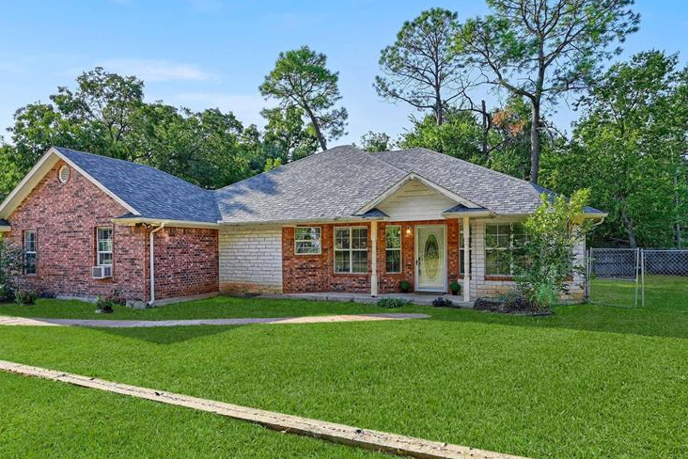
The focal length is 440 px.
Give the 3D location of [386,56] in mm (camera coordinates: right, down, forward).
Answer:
(2873, -11832, 31236)

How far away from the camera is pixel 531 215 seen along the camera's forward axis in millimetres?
12030

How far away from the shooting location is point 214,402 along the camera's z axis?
491 cm

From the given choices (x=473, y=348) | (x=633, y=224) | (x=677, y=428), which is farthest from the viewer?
(x=633, y=224)

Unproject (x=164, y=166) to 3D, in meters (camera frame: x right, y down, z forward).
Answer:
(-10.76, -3.69, 26.02)

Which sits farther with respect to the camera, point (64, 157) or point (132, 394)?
point (64, 157)

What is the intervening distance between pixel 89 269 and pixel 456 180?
495 inches

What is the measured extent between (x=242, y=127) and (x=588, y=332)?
92.8ft

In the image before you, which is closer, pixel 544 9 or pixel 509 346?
pixel 509 346

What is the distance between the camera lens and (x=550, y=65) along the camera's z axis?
26.2m

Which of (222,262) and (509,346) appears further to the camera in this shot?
(222,262)

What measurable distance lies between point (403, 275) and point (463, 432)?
10669 mm

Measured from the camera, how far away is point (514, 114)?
30362mm

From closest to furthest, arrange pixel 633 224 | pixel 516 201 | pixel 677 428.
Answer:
pixel 677 428 → pixel 516 201 → pixel 633 224

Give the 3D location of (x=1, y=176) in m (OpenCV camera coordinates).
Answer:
(-19.36, -2.96, 24.02)

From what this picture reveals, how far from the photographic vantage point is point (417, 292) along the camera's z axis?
14540 mm

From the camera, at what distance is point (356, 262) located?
14847 mm

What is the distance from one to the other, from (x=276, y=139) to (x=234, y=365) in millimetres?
30738

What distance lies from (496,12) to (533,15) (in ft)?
6.50

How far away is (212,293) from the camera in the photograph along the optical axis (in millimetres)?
15319

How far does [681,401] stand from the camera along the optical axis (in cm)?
508

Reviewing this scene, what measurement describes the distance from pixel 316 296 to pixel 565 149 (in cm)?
2035

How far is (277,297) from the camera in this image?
14.3 m
